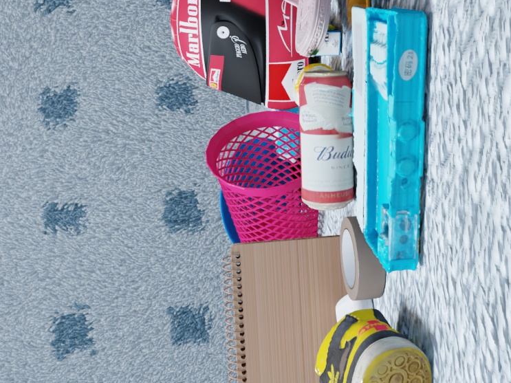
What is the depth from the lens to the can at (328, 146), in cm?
78.6
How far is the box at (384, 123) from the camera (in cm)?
60.8
